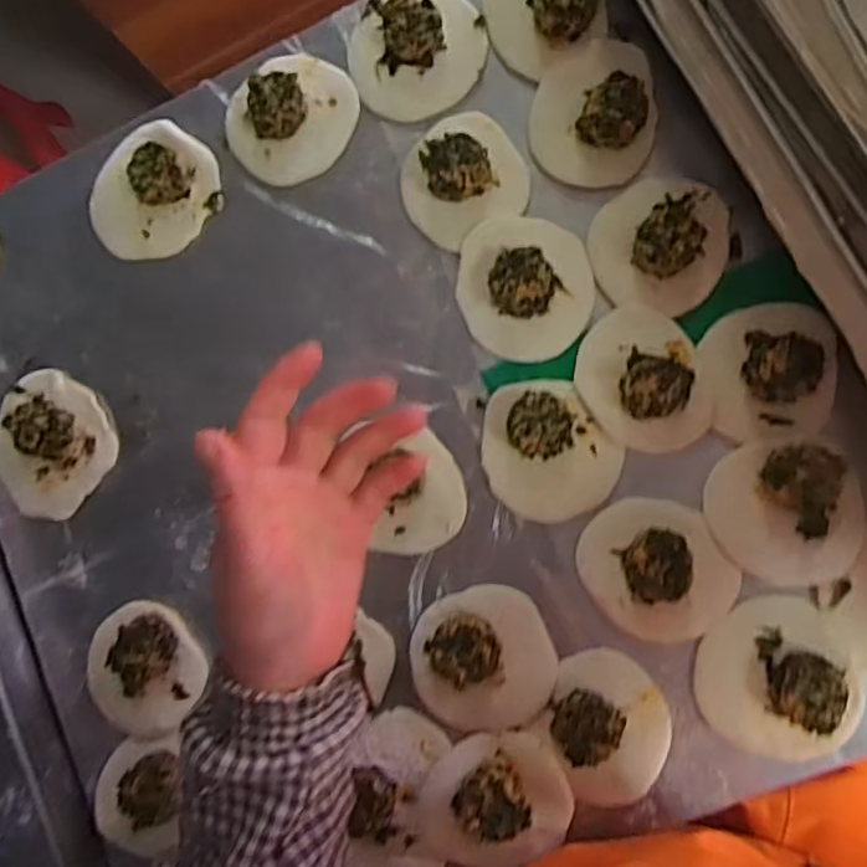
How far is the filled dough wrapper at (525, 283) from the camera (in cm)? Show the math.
Endpoints: (525, 216), (525, 362)
Physical span ~ 9.6 cm
Span in the image = 362 - 216 = 146 px
Focal length ~ 740 px
Distance from the camera = focal length * physical span / span in the image = 740 * 9.6 / 146 = 48.7 cm
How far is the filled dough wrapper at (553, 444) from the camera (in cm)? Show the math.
Endpoints: (481, 452), (625, 452)
Physical span ~ 9.4 cm
Span in the image = 625 - 481 = 144 px
Distance from the camera = focal length * physical span / span in the image = 740 * 9.4 / 144 = 48.3 cm
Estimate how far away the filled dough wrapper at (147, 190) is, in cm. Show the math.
Endpoints: (156, 119), (155, 260)
Physical span ~ 10.2 cm
Span in the image = sqrt((156 - 155)**2 + (260 - 119)**2) = 141 px
Distance from the camera = focal length * physical span / span in the image = 740 * 10.2 / 141 = 53.5 cm
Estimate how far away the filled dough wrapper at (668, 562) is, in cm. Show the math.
Endpoints: (577, 572), (741, 573)
Physical span ~ 10.2 cm
Span in the image = sqrt((741 - 577)**2 + (573 - 572)**2) = 164 px
Distance from the camera = focal length * physical span / span in the image = 740 * 10.2 / 164 = 46.0 cm
